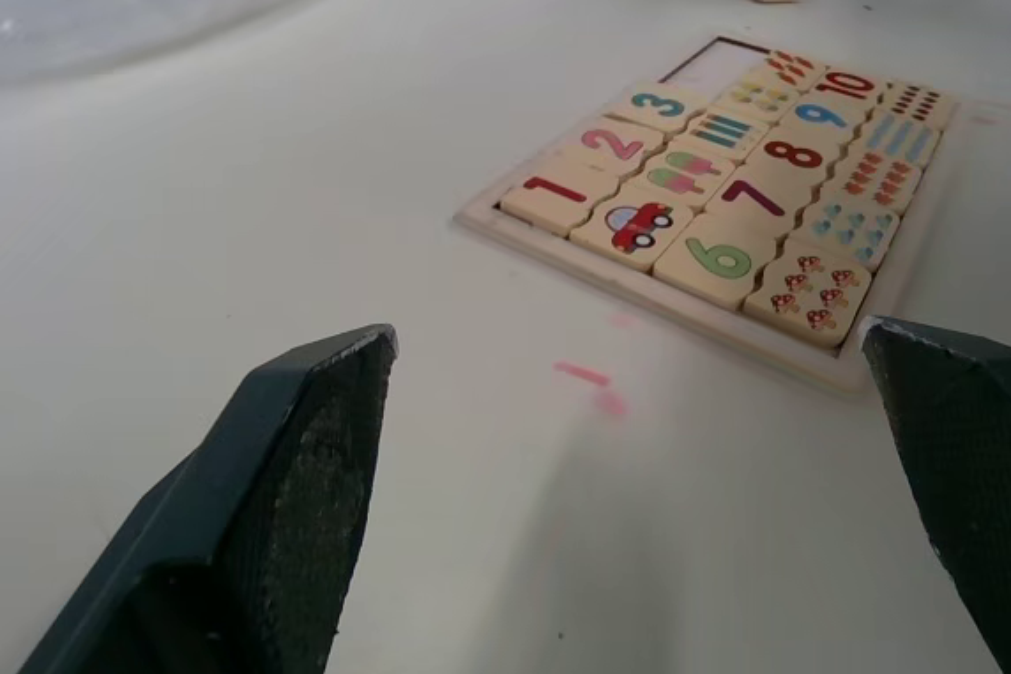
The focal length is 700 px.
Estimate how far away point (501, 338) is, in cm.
18.9
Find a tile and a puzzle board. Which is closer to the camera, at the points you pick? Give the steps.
Tile: at (716, 259), depth ≈ 21.2 cm
Puzzle board: at (752, 193), depth ≈ 24.0 cm
Comparison: 21.2 < 24.0
Closer to the camera: tile
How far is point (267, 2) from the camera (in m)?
0.35
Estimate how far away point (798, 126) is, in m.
0.28
